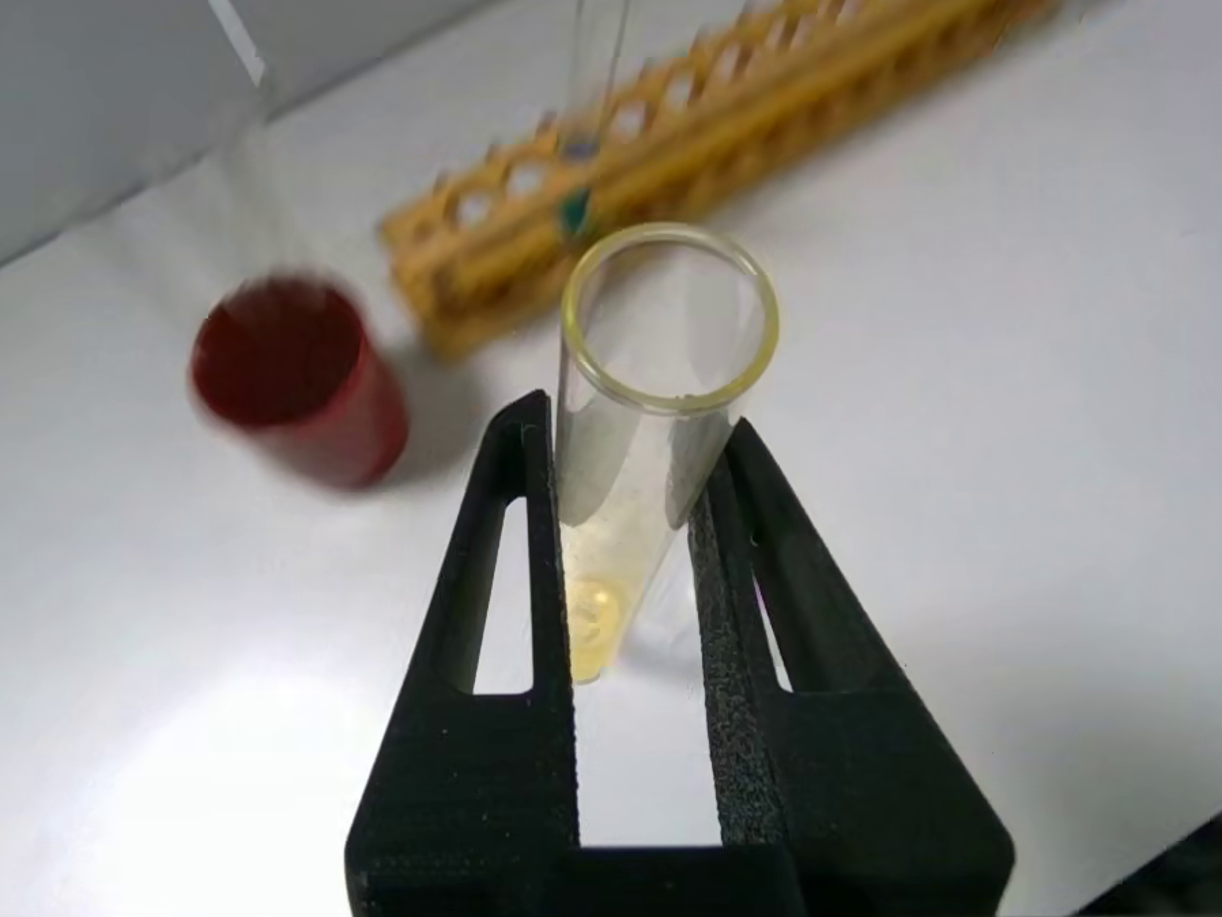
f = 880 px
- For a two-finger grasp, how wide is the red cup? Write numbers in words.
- eleven centimetres
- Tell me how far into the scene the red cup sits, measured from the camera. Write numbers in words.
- forty-two centimetres
